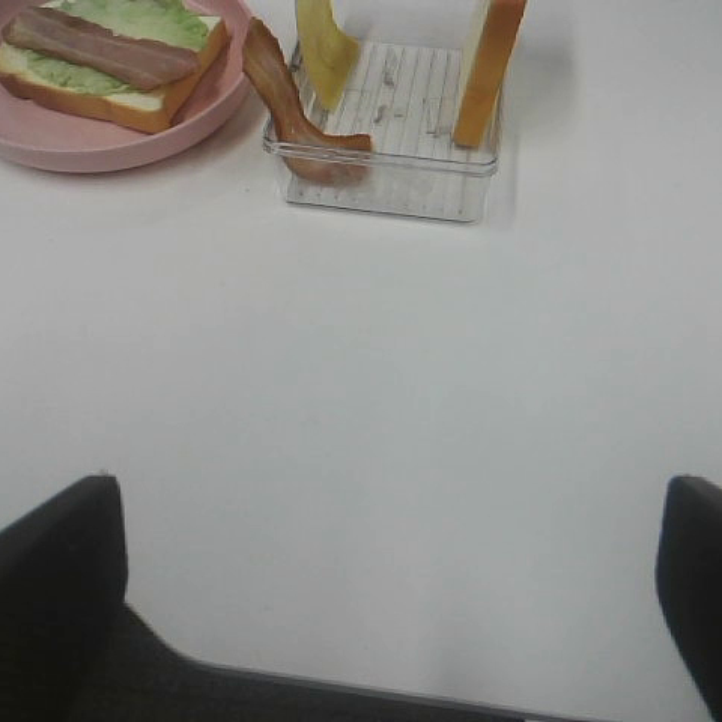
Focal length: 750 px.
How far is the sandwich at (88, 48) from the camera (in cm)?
47.3
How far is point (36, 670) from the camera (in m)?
0.09
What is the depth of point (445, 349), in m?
0.39
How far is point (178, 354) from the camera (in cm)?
38.3
